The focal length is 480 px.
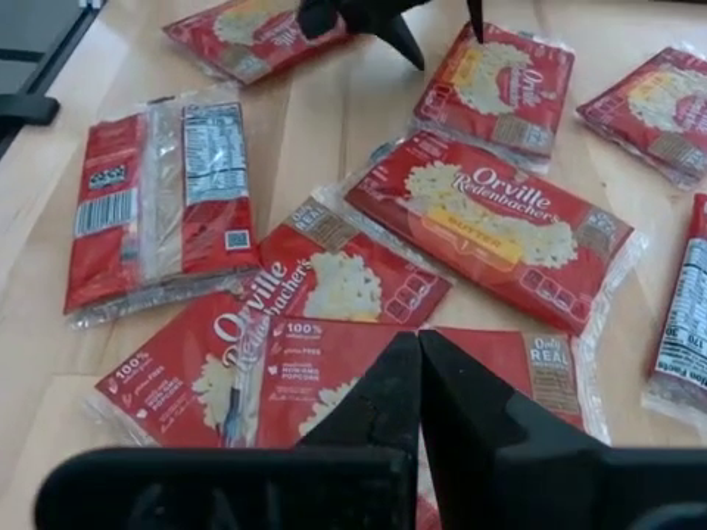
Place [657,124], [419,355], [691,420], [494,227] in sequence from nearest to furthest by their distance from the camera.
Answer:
[419,355], [691,420], [494,227], [657,124]

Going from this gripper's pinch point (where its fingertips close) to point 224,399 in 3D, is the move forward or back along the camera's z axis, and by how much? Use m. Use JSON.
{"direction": "forward", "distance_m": 0.112}

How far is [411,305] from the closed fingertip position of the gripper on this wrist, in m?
0.152

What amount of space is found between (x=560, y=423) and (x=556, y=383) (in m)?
0.188

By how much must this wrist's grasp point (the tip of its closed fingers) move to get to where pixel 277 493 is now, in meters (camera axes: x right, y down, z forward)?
(-0.019, -0.002, -0.073)

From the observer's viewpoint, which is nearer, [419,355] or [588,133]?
[419,355]

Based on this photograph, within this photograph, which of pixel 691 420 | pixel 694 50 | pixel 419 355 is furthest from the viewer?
pixel 694 50

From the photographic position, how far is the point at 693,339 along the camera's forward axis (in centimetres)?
25.3

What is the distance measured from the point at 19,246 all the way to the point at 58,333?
0.070 meters

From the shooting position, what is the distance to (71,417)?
22.6 cm

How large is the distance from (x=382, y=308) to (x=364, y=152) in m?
0.137

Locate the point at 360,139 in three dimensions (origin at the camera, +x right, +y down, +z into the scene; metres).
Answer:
(0.005, -0.093, 0.352)

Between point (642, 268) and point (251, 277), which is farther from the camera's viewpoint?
point (642, 268)

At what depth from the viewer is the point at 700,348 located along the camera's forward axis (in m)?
0.251

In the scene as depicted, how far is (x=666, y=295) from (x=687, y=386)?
6.6cm

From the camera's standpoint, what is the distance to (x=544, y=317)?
0.258 metres

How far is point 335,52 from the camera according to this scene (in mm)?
416

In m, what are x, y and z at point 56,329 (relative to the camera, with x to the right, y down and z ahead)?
(-0.155, 0.034, 0.253)

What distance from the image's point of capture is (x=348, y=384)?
0.718ft

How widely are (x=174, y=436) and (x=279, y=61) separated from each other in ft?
0.972

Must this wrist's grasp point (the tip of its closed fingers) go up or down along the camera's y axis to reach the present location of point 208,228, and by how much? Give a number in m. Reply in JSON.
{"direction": "up", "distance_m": 0.039}

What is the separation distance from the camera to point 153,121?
0.333 m

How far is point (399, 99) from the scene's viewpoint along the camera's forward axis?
1.253 feet

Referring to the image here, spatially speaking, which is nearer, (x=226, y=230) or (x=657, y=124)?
(x=226, y=230)

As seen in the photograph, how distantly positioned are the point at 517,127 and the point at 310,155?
0.154 m

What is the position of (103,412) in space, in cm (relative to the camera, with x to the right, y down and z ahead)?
(-11.5, 6.8, 22.2)

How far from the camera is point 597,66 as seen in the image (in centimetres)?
42.7
